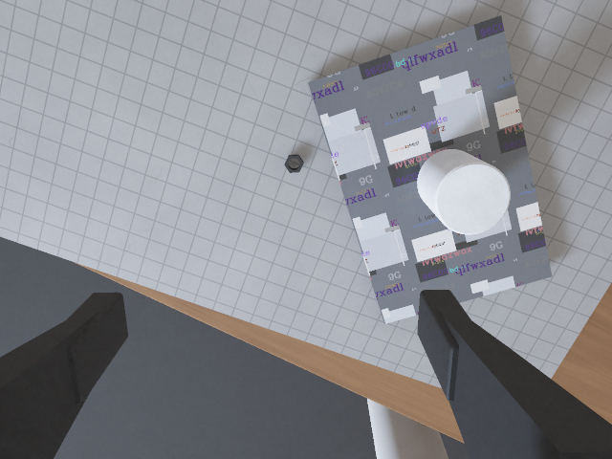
| farther one between the book at pixel <391, 149> and the cylinder at pixel <464, 191> | book |
| the surface at <134, 94> z-depth (centimeters) | 35.7 |
| measured depth of the nut at pixel <294, 169> (centimeters) | 36.7 |
